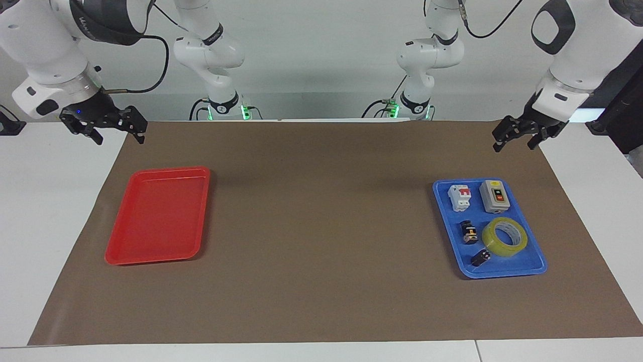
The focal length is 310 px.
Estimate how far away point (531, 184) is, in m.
1.084
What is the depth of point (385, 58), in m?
1.727
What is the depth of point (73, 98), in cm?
53.5
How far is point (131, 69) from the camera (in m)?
1.697
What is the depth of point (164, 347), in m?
0.768
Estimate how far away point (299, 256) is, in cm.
91.4
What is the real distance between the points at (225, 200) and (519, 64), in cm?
181.8
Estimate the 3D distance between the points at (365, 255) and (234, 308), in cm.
39.4
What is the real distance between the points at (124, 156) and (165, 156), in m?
0.143
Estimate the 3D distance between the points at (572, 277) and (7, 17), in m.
1.348
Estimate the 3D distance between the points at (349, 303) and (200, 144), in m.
0.787
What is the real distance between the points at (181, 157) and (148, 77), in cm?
93.3
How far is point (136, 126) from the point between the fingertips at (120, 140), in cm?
9.4
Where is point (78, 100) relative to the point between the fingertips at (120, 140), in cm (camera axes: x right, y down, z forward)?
3.5, -4.8, -17.0
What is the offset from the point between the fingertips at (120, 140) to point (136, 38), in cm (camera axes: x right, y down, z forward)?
14.1, -15.5, -17.5
